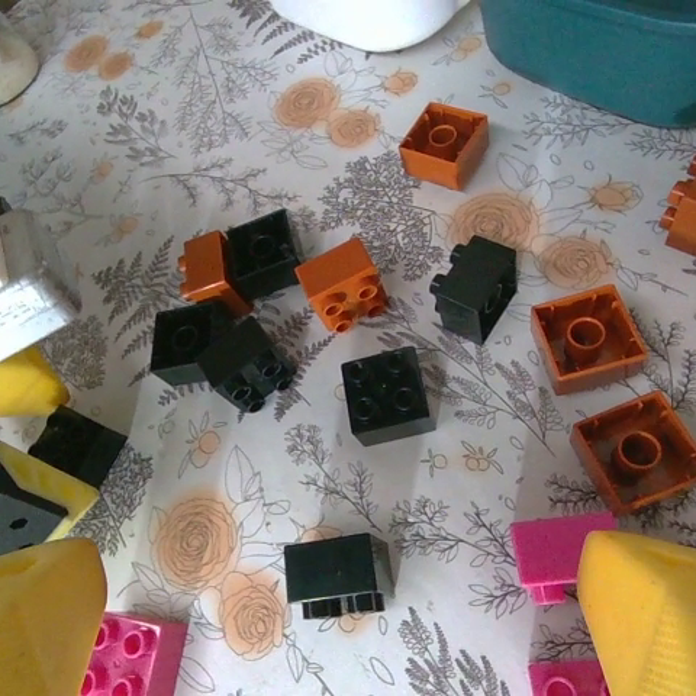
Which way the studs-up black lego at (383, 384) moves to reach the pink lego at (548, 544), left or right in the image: right.
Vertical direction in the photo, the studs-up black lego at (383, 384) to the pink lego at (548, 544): down.
